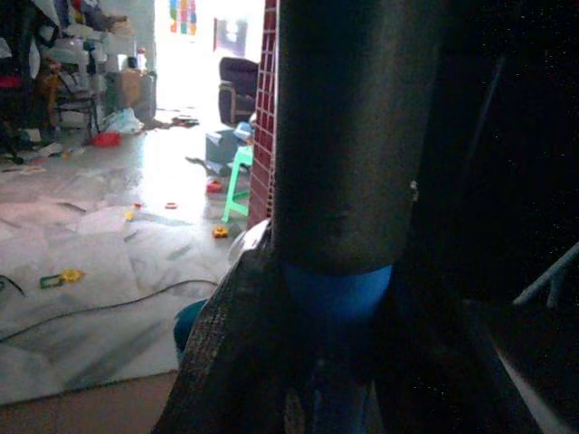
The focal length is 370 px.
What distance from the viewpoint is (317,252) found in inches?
2.41

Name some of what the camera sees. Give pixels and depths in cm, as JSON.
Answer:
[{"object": "blue handle", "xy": [336, 303], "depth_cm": 6.5}]

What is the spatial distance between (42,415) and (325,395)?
3.631ft

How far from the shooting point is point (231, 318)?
6.0cm

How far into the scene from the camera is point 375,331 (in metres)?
0.07

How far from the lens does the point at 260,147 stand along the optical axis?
40.27 inches

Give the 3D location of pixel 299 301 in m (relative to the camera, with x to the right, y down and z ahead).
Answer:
(0.002, 0.016, 0.067)

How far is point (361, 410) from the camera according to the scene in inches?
3.21

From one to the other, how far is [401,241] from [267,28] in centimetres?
96.7

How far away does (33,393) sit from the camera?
0.94m

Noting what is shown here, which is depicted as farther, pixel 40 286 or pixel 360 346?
pixel 40 286

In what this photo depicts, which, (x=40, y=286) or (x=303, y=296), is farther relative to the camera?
(x=40, y=286)

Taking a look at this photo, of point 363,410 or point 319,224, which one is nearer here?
point 319,224

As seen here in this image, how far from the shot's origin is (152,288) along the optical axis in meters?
1.36

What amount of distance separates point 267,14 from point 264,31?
37 mm

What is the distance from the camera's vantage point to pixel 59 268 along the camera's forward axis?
1.41 m

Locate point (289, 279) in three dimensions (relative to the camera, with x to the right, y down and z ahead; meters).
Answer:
(0.000, 0.012, 0.067)

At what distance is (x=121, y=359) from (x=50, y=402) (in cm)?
18.5
